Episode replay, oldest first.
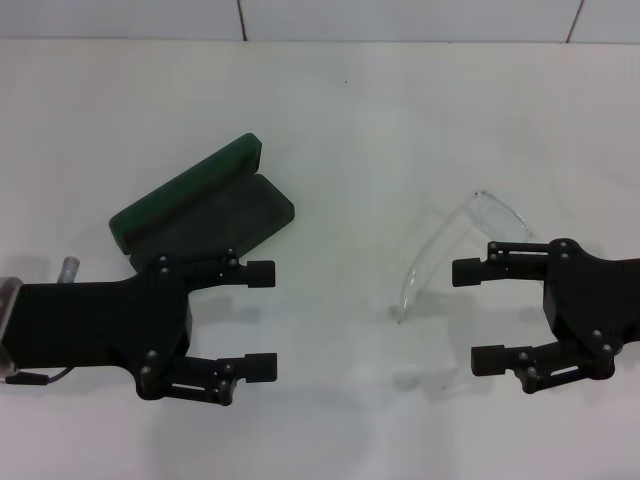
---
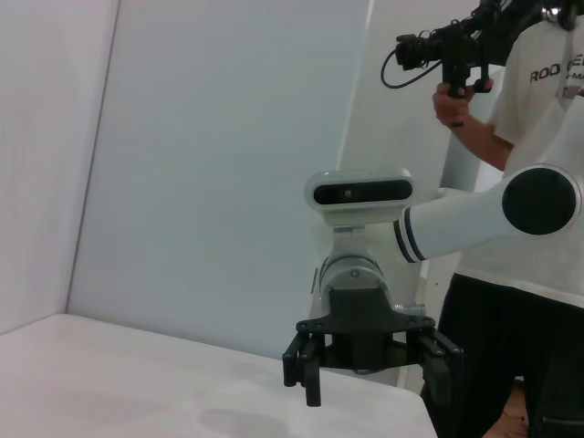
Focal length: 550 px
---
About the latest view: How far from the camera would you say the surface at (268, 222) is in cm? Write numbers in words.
Eighty-six centimetres
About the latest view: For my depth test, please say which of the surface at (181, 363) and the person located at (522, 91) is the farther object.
The person located at (522, 91)
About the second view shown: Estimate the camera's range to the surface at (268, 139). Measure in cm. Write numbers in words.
Eighty-five centimetres
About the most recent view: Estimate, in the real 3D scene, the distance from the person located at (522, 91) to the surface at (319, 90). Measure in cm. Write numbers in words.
Fifty-five centimetres
